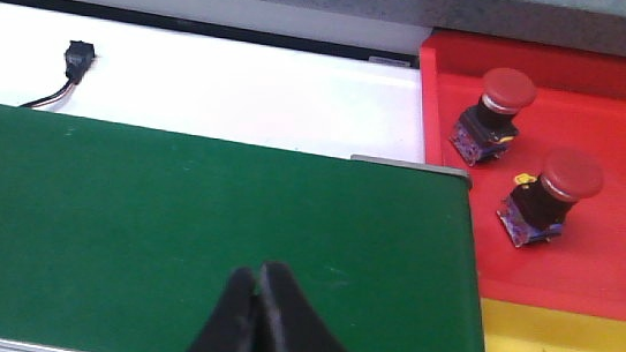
sideways move needed to align with the red plastic tray at (573, 272)? No need to be exact.
9 in right

sideways move needed to align with the red button at (512, 90)? No need to be exact.
7 in right

sideways move needed to align with the yellow plastic tray at (537, 347)? No need to be exact.
7 in right

Report the distance the red button at (512, 90) lies ahead of the fingertips along the gripper's heading. No need to be exact.
Approximately 12 in

